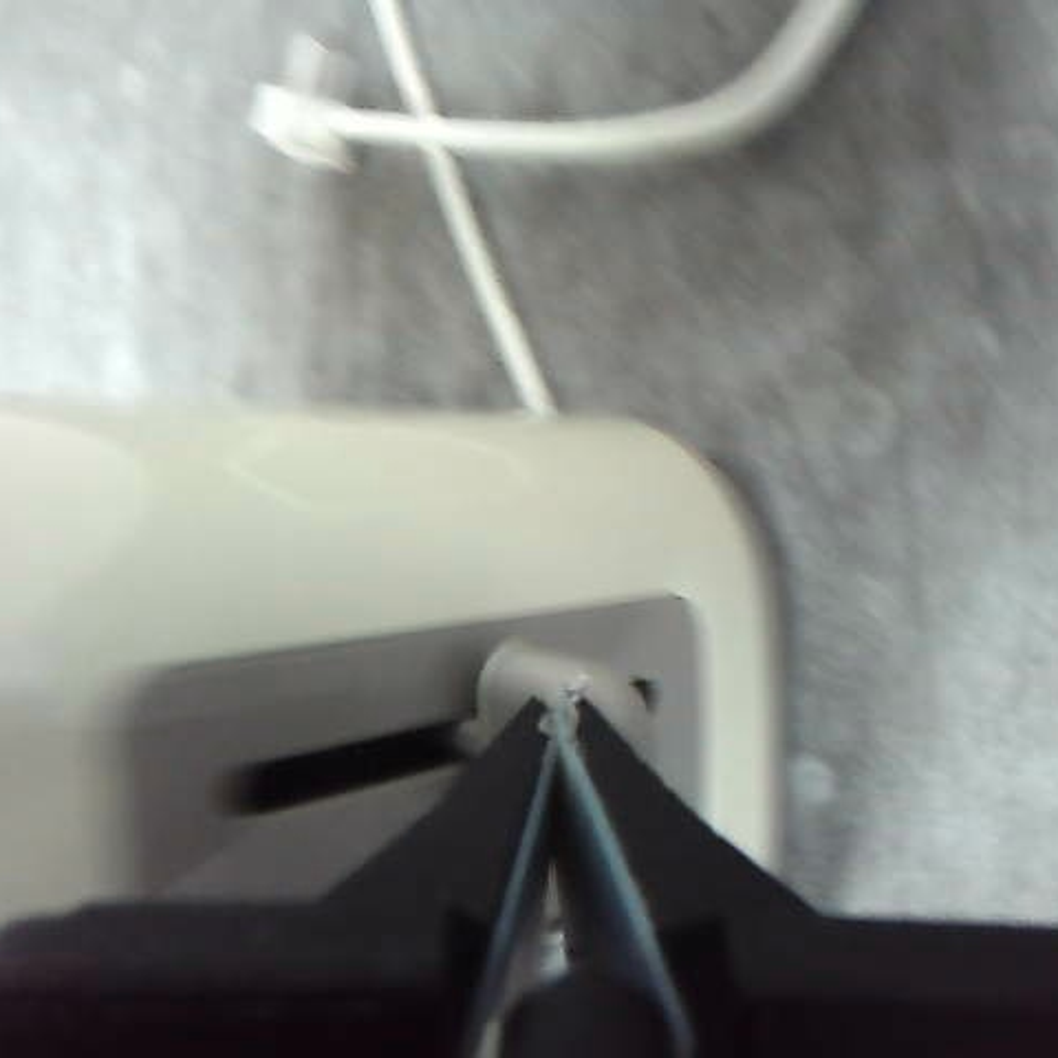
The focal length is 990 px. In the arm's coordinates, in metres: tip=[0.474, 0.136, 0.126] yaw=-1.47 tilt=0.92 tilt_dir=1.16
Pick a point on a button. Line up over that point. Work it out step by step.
Button: at (510, 666)
Where the gripper would land: (951, 669)
Error right in the image: about -0.021 m
Error up in the image: about 0.004 m
Image right, in the arm's axes = (cos(yaw), sin(yaw)) = (cos(-1.47), sin(-1.47)) = (0.101, -0.995)
Image up, in the arm's axes = (-sin(yaw), cos(yaw)) = (0.995, 0.101)
Move = error right * image right + error up * image up = -0.021 * (0.101, -0.995) + 0.004 * (0.995, 0.101) = (0.002, 0.021) m
New position = tip + move = (0.474, 0.136) + (0.002, 0.021) = (0.476, 0.157) m
Distance to move = sqrt(0.002^2 + 0.021^2) = 0.021 m
Already lined up (within 0.02 m)? 0.021 >= 0.02, so no
